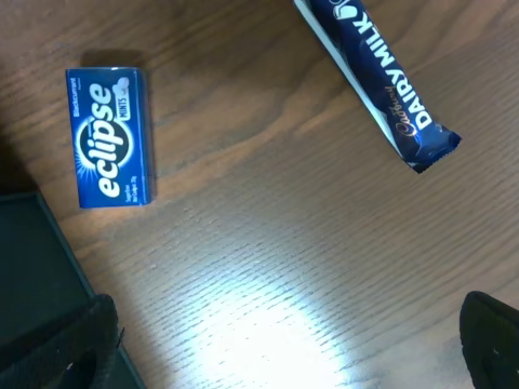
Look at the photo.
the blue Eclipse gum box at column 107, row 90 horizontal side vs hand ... left
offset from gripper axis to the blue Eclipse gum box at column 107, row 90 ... 97 millimetres to the left, then 43 millimetres up
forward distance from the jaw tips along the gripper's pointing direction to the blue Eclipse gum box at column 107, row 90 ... 124 millimetres
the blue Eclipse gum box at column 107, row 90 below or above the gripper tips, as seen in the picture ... above
